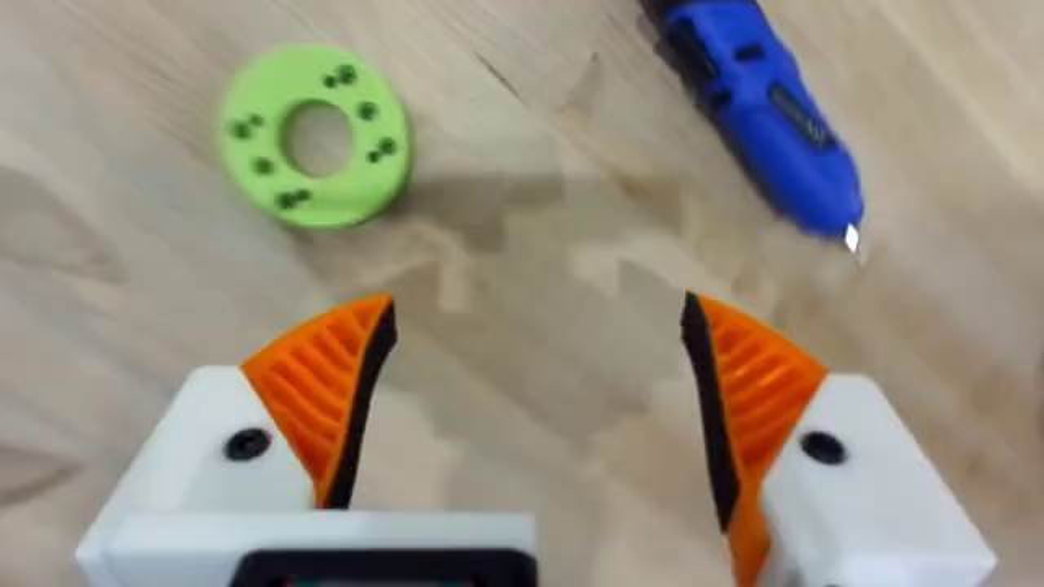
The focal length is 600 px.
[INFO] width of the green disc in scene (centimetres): 9
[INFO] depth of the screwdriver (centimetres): 30
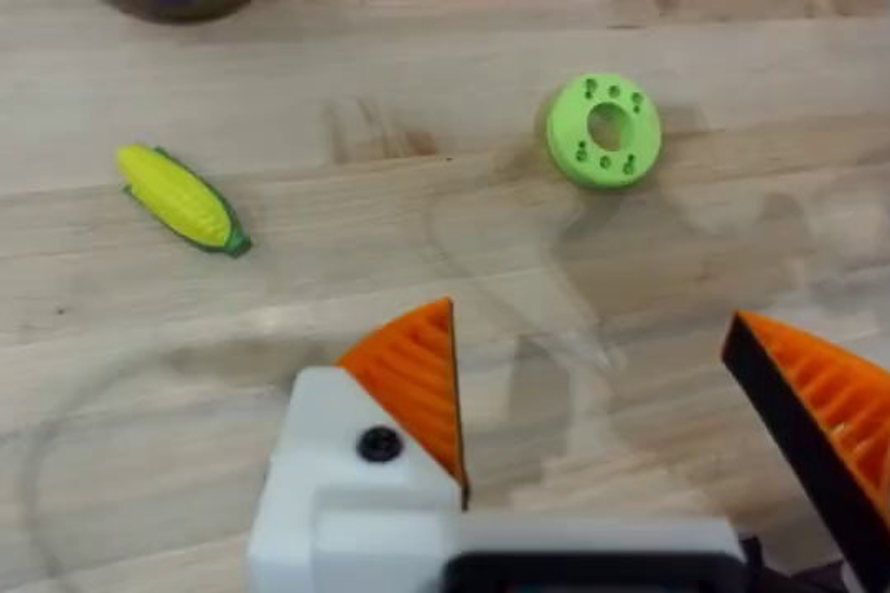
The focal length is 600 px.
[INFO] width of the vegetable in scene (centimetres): 4
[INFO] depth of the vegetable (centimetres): 36
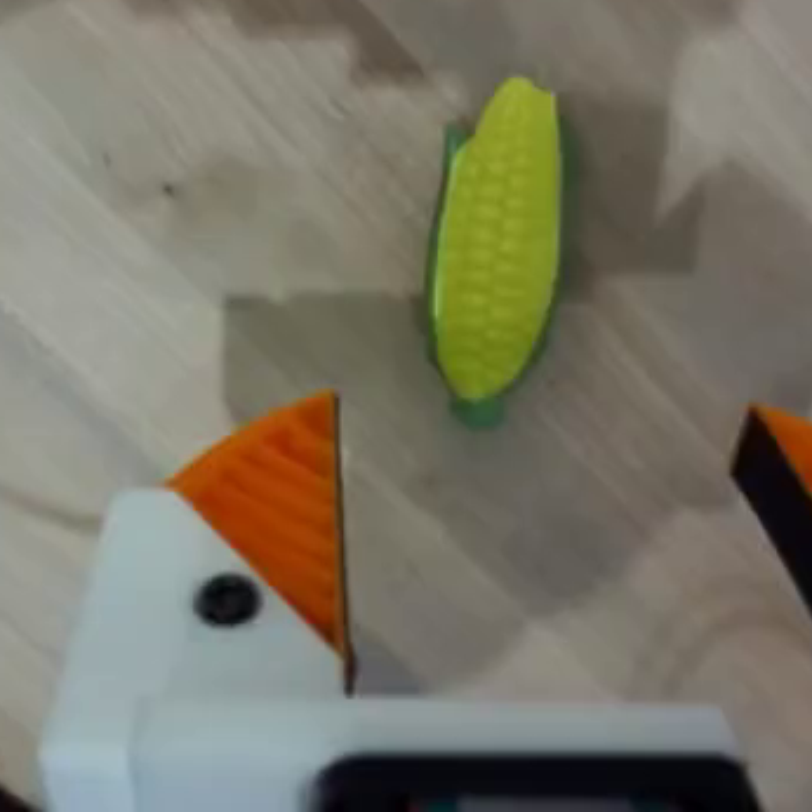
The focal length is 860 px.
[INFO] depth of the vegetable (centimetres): 23
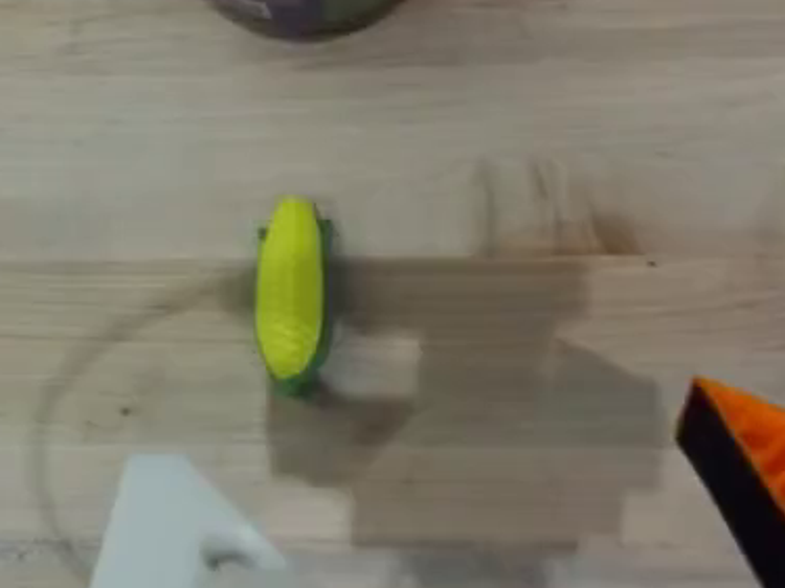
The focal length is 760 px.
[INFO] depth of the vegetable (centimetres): 35
